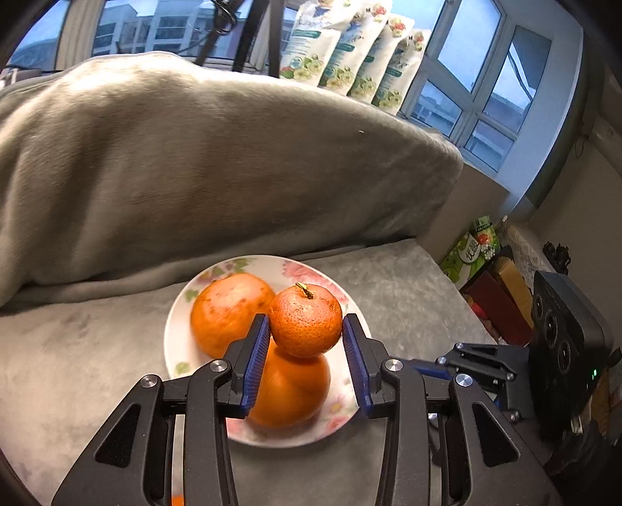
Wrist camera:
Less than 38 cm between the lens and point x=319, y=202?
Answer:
Yep
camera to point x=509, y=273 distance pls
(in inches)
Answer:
21.4
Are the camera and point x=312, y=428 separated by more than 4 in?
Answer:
Yep
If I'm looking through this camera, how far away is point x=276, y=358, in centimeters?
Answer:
13.8
